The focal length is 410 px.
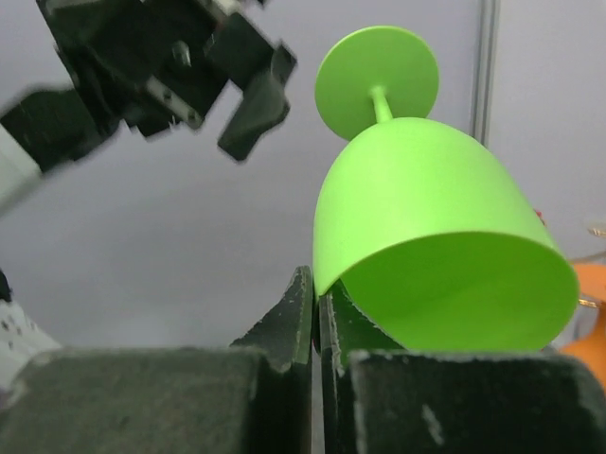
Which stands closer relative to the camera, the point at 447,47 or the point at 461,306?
the point at 461,306

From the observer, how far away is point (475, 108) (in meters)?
0.874

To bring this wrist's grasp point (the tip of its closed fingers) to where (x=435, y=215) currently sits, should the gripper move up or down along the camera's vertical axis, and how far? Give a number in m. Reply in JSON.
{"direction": "up", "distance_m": 0.020}

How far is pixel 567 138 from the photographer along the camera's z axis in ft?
2.339

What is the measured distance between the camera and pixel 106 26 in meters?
0.243

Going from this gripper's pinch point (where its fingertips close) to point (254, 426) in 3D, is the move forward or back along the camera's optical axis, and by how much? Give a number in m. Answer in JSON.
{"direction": "back", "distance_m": 0.114}

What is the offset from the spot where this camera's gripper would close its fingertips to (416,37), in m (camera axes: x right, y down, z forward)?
(0.057, -0.122, 0.072)

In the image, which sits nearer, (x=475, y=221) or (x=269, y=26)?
(x=475, y=221)

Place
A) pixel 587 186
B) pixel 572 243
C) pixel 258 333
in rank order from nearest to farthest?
pixel 258 333, pixel 587 186, pixel 572 243

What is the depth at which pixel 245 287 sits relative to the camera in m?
0.849

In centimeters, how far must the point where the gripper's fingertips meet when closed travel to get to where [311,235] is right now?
71.0

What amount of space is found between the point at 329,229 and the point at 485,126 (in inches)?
34.53

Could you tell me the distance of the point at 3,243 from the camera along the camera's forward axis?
2.244 feet

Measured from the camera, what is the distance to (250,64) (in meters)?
0.306

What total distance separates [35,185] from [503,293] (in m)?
0.390

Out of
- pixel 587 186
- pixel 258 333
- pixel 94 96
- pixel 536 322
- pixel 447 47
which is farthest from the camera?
pixel 447 47

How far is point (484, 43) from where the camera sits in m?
0.822

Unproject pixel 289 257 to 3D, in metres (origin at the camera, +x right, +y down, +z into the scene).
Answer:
(-0.027, 0.065, 0.860)

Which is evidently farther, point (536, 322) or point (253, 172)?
point (253, 172)

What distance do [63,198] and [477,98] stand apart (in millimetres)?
825

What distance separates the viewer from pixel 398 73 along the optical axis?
0.232 meters

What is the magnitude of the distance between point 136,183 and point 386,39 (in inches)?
23.51

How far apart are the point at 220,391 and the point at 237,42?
1.008 ft

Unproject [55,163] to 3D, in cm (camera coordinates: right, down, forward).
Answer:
(-21.1, -5.5, 35.8)

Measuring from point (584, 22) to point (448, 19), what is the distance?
9.51 inches

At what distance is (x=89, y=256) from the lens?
2.404ft

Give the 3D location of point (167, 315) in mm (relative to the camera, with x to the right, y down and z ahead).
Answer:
(-265, 174, 814)
